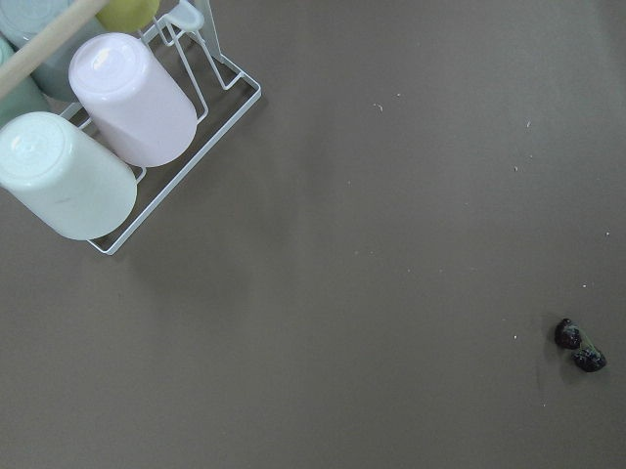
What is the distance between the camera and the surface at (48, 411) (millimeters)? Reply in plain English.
Looking through the camera, the surface at (48, 411) is about 405 millimeters away.
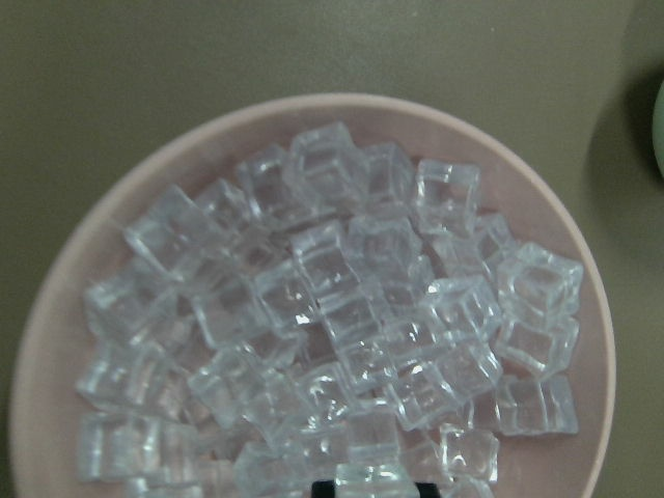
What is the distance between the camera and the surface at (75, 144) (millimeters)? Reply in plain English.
Looking through the camera, the surface at (75, 144) is about 217 millimeters away.
